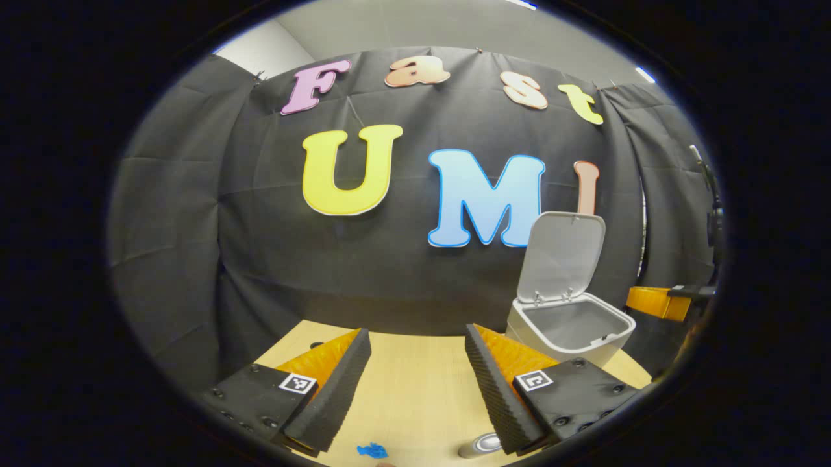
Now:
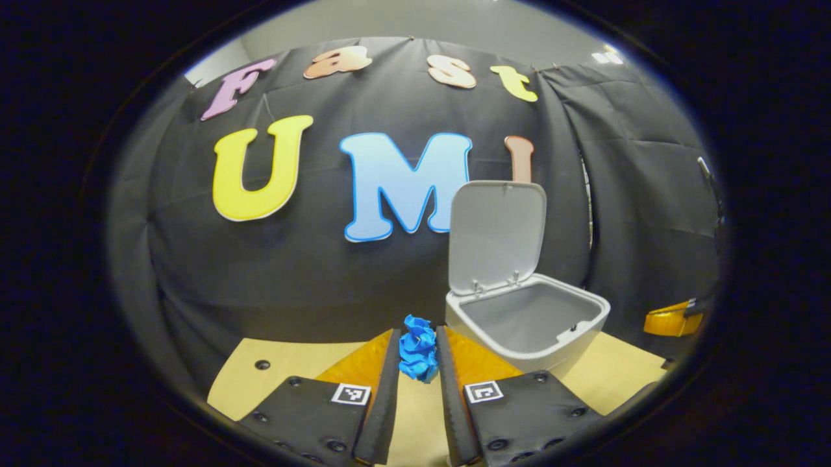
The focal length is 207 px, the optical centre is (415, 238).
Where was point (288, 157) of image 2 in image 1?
[381, 164]
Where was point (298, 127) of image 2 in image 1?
[389, 136]
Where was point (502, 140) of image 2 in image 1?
[572, 165]
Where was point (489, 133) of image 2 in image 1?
[560, 156]
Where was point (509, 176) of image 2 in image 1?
[576, 201]
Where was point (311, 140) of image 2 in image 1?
[399, 149]
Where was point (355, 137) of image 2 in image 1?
[443, 151]
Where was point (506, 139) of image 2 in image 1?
[575, 163]
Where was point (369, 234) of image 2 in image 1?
[449, 241]
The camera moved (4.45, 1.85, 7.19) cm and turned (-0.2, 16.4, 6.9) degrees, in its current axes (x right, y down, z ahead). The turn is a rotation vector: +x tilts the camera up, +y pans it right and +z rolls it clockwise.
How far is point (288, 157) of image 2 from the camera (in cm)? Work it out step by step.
Match in image 1: (381, 164)
Lens distortion: too large to triangulate
Estimated depth ≈ 42.6 cm
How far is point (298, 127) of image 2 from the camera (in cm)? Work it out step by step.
Match in image 1: (389, 136)
Lens distortion: too large to triangulate
Estimated depth ≈ 41.9 cm
